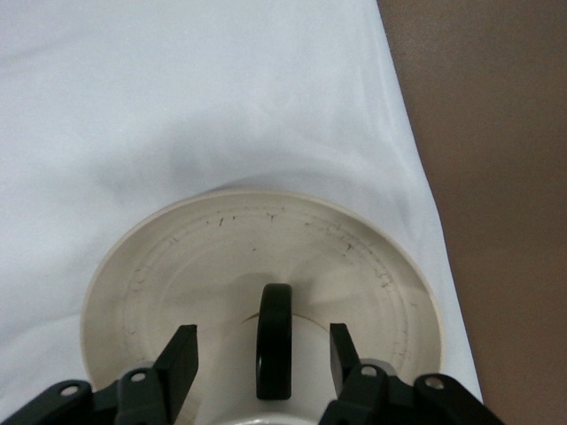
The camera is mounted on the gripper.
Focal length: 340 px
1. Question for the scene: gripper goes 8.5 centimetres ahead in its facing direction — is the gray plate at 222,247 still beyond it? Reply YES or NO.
NO
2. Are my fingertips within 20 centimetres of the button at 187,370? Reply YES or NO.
Not found
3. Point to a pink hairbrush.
No pink hairbrush visible
